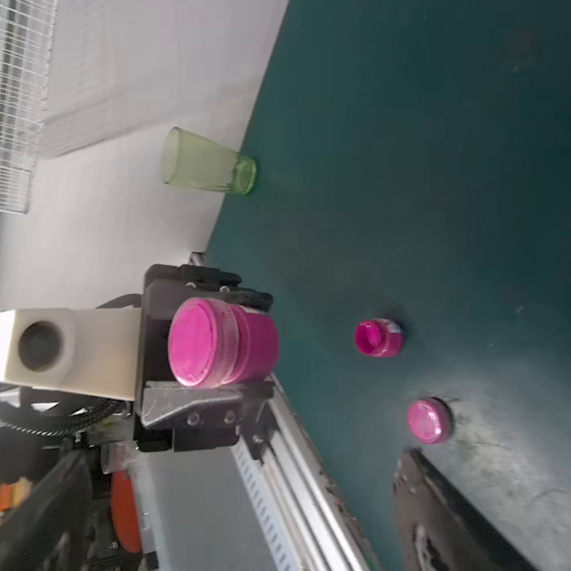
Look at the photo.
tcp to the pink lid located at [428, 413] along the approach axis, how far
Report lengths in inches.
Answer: About 6.9 inches
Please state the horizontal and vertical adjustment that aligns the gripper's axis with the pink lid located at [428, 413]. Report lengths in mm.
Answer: Right 161 millimeters / down 170 millimeters
